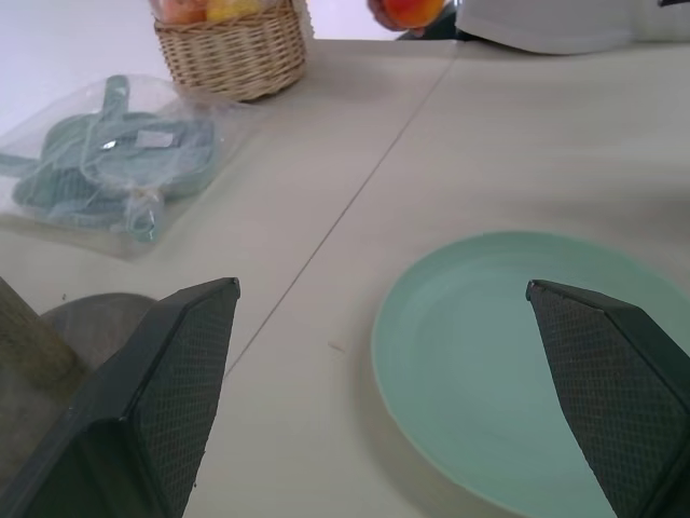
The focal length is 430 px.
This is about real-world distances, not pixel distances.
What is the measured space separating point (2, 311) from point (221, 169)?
265 mm

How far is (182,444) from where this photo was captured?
0.230 feet

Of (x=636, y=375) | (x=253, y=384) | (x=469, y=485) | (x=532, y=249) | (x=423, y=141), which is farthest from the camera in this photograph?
(x=423, y=141)

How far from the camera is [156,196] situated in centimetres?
38.9

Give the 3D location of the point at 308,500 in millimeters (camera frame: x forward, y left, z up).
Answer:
(212, 19, -119)

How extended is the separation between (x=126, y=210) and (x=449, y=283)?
28.7cm

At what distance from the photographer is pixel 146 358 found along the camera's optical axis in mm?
64

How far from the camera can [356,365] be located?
26.6 centimetres

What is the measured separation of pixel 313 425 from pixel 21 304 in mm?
185

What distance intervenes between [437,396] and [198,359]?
0.609 feet

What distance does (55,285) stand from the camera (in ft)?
1.187

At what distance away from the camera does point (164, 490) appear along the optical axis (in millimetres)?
64

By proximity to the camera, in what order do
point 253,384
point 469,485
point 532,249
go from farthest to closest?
point 532,249 > point 253,384 > point 469,485

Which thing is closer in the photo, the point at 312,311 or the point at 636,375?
the point at 636,375

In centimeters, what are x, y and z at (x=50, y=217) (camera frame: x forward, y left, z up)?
(40.1, 28.1, 4.2)

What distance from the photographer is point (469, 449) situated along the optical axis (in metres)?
0.211

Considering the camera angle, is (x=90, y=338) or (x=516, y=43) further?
(x=516, y=43)

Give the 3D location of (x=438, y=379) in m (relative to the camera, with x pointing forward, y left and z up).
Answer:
(0.245, -0.053, -0.068)

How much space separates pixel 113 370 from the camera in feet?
0.207

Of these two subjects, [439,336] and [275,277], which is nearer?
[439,336]

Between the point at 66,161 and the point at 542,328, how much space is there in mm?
478

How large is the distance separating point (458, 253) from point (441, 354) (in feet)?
0.268

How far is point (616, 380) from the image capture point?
2.83 inches
